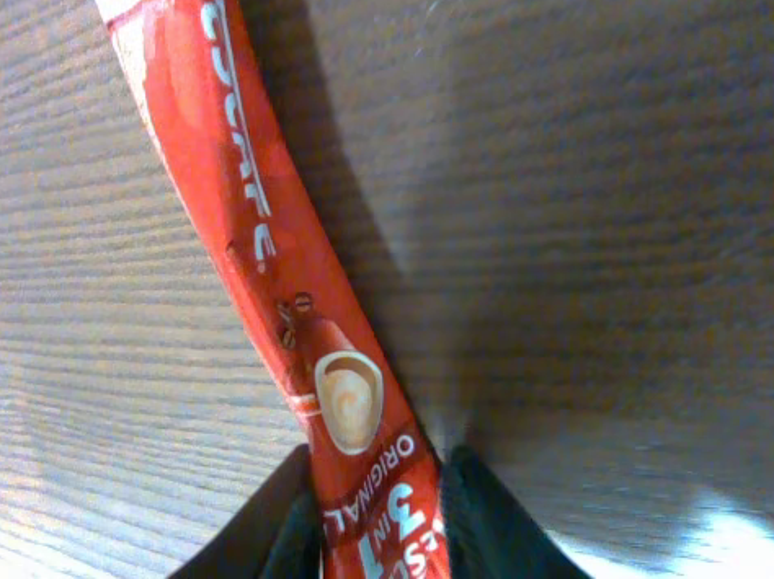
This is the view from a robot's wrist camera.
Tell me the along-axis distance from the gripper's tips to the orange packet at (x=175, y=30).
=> That'd be 20 millimeters.
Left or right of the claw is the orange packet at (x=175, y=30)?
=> That's left.
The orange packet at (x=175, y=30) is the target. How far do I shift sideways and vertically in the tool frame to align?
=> Go 31 millimeters left and 72 millimeters up.
